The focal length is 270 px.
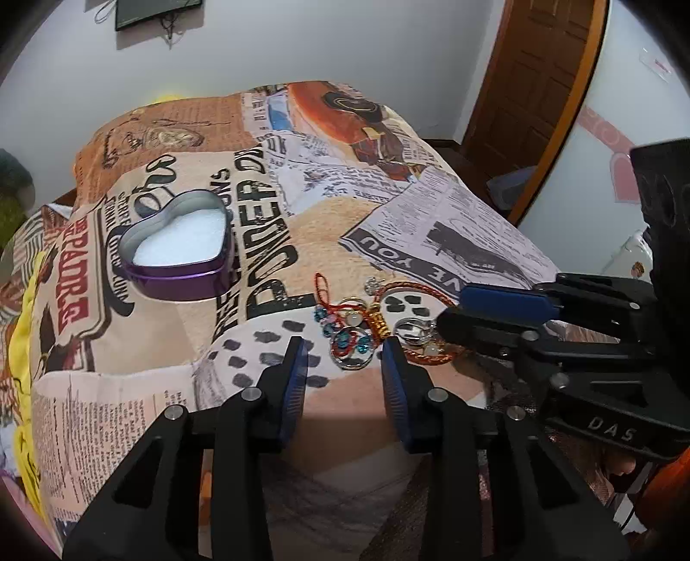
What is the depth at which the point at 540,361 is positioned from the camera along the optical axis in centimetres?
7.5

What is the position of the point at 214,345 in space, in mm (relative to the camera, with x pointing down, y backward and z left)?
(38, -131, 72)

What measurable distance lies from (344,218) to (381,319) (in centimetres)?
10.8

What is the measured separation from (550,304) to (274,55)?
1.42 meters

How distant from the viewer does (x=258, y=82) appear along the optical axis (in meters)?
0.99

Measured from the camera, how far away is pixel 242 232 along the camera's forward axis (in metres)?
0.23

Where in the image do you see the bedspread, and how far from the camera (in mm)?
(453, 225), 287 mm

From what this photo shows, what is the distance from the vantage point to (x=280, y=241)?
0.20m

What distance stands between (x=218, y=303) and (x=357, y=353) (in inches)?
4.20

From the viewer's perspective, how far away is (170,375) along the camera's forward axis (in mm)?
125

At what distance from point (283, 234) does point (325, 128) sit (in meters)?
0.43

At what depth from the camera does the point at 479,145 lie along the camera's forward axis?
1701mm

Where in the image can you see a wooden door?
[535,86]

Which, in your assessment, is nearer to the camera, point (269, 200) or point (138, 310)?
point (138, 310)

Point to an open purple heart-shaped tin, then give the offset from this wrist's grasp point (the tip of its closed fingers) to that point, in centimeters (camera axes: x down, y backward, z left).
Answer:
[179, 248], offset (-5.7, -4.1, 12.5)

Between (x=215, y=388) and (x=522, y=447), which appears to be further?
(x=215, y=388)

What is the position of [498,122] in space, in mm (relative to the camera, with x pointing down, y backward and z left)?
(-1143, -1459, -1122)

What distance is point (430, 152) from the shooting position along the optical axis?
1.661 ft

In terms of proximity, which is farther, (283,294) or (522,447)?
(283,294)

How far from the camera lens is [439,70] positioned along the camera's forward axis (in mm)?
1323
